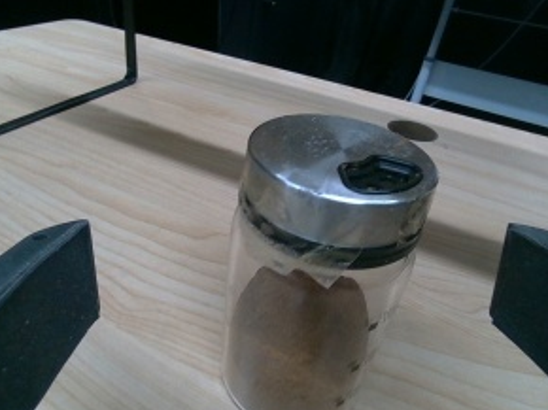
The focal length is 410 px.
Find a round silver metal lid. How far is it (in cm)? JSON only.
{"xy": [341, 180], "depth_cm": 10.2}
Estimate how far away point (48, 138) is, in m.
0.322
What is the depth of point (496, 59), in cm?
158.2
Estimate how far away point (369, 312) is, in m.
0.118
